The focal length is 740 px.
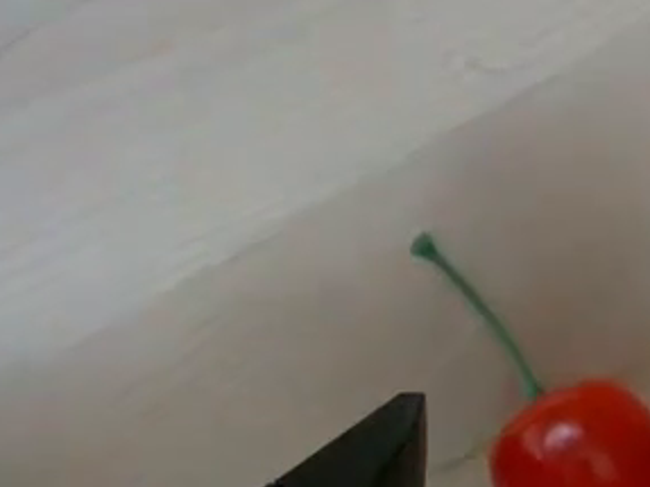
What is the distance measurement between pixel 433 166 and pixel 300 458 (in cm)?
5.1

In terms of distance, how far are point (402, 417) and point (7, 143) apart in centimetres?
7.8

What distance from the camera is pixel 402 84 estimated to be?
11.1cm

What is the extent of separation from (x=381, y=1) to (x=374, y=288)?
0.04m

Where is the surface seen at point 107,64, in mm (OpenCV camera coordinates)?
(-32, -27, 122)

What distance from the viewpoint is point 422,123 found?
0.11 metres

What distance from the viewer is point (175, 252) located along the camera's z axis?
12.2cm

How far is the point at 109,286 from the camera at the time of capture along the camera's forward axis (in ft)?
0.41

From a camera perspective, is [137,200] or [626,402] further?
[137,200]

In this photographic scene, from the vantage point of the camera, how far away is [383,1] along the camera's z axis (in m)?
0.11

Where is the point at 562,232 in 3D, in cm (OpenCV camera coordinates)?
(3.6, -0.2, 10.6)

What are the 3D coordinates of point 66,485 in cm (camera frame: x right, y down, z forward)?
(-4.2, 4.1, 12.9)

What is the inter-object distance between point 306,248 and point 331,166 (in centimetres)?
1.3

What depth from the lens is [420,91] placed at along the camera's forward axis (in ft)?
0.36

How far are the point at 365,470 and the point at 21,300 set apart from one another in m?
0.07

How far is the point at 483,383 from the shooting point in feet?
0.36

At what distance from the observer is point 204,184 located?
0.392ft

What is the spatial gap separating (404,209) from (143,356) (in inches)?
1.91

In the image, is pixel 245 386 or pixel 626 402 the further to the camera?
pixel 245 386

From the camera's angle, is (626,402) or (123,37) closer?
(626,402)

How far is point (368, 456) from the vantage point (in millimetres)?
81
